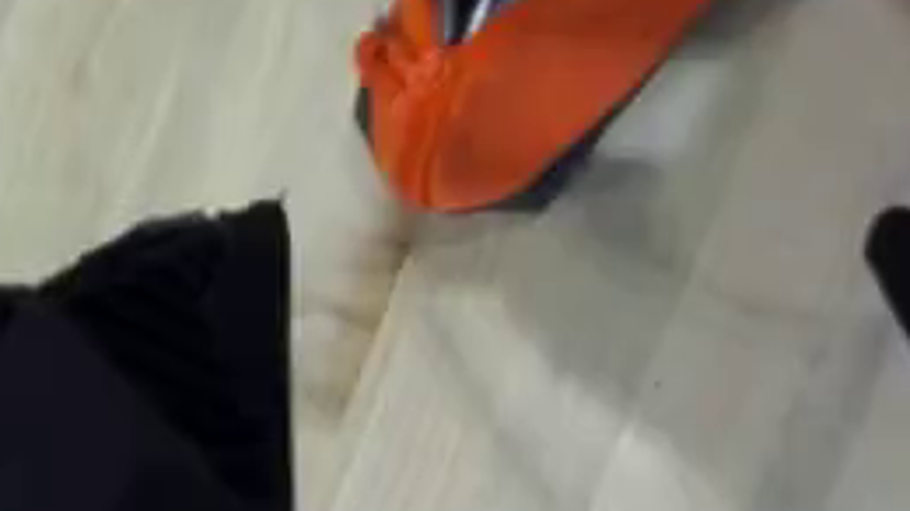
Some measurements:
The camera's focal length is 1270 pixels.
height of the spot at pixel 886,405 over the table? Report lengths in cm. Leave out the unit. 0.0
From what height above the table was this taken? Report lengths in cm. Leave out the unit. 45.0
